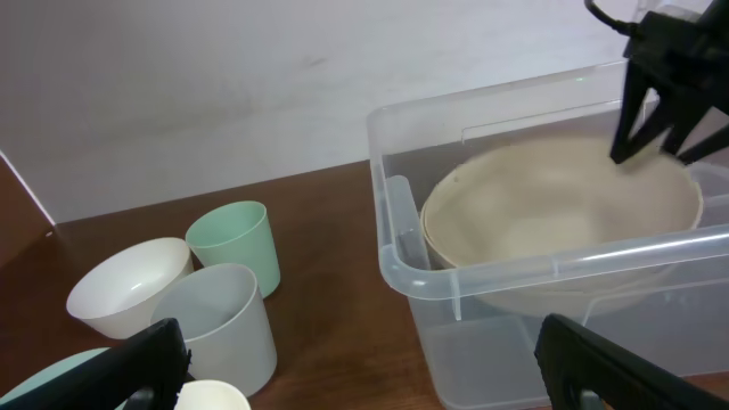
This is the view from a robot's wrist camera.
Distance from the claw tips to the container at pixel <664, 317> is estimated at 7.4 inches.
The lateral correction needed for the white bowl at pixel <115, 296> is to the left.
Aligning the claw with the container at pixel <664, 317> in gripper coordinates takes 6.2 inches right and 2.6 inches down.
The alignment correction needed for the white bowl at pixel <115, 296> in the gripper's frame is 10.7 inches left and 7.5 inches down.
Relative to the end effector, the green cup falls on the left.
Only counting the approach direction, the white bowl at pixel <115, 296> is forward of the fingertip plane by 9.5 inches.
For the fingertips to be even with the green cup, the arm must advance 8.2 inches.
